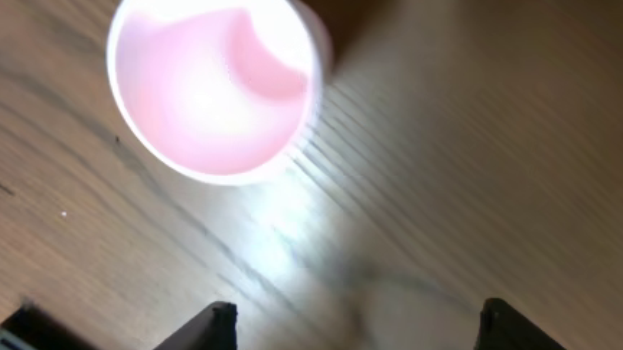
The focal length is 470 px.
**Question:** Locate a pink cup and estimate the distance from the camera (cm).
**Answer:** (215, 71), 24 cm

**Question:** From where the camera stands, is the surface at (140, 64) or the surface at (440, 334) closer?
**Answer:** The surface at (140, 64).

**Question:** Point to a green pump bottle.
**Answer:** The camera can't see the green pump bottle from here.

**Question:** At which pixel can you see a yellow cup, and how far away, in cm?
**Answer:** I can't see the yellow cup here.

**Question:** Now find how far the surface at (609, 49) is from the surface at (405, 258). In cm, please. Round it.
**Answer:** 15 cm.

